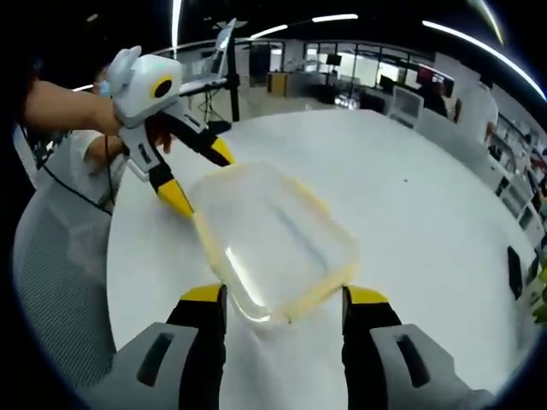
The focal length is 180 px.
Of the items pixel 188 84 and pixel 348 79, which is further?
pixel 348 79

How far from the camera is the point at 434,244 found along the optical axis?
212 mm

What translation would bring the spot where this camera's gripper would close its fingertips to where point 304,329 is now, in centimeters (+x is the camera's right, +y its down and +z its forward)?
(1.2, 6.4, 2.0)

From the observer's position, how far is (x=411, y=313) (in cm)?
14.5

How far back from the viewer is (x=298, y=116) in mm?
606

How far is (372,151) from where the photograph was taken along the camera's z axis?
1.386ft

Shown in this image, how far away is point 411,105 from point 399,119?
0.878ft

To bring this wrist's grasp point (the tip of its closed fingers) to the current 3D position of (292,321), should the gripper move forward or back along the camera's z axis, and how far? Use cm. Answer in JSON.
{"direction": "forward", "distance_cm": 2.6}

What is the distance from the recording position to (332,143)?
1.437 feet

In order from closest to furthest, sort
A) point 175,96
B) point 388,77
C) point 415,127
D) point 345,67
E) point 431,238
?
point 175,96, point 431,238, point 415,127, point 388,77, point 345,67

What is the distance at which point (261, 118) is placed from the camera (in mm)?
582

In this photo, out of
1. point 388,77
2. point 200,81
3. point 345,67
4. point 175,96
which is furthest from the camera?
point 345,67

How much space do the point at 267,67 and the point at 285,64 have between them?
53.4 centimetres

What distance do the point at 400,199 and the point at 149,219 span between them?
17.53 inches

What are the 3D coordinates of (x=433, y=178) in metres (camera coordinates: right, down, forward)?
(0.413, -0.078, 0.355)

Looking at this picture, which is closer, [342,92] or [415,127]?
[415,127]

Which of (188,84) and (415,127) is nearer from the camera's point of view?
(188,84)

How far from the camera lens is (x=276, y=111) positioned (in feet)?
10.12

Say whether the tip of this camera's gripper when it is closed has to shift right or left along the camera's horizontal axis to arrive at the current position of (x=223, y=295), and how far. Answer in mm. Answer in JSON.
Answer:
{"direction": "left", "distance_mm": 44}

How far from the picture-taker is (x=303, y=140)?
438 mm

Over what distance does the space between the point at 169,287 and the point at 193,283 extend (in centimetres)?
3.3

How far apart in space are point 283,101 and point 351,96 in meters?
1.86

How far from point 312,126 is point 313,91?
476.9 cm

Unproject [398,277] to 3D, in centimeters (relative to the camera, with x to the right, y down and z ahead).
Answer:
(15.0, 8.8, 18.2)

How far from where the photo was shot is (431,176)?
0.36 m

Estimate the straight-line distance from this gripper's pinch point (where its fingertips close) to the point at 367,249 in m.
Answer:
0.13

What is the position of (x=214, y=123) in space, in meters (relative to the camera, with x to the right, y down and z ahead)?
(-0.198, -0.254, 0.479)
